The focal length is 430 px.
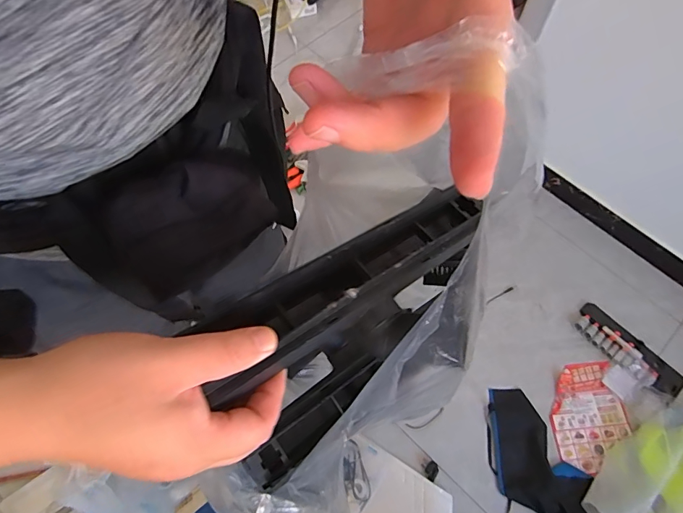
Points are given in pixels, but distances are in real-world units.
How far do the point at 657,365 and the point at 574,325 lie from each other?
9.13 inches

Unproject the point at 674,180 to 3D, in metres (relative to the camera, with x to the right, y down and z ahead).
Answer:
(0.941, -0.208, 1.217)

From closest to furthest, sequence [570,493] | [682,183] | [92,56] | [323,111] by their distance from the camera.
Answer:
[323,111] → [92,56] → [570,493] → [682,183]

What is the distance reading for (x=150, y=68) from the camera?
0.271 meters

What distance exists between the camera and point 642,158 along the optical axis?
4.185 feet

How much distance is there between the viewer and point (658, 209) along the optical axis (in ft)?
4.265

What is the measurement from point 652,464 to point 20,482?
5.182ft

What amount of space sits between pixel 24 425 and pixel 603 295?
1411 mm

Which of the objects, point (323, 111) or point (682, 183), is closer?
point (323, 111)

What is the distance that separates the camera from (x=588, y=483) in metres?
1.004

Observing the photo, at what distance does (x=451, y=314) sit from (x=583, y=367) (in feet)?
3.760

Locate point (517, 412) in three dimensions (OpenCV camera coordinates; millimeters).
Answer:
(465, 414, 1090)

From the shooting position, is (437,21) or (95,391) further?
(95,391)

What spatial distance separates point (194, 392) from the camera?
205mm

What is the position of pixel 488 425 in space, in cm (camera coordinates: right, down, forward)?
(38.7, 44.8, 108.3)

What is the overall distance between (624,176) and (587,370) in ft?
2.069

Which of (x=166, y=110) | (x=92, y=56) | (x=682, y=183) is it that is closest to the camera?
(x=92, y=56)

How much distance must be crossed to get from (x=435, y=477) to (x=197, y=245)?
38.30 inches

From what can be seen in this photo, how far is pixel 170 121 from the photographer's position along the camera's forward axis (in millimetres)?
291

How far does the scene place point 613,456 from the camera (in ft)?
3.428

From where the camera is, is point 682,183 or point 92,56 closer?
point 92,56

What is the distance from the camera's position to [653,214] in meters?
1.318

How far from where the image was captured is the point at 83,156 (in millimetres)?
261
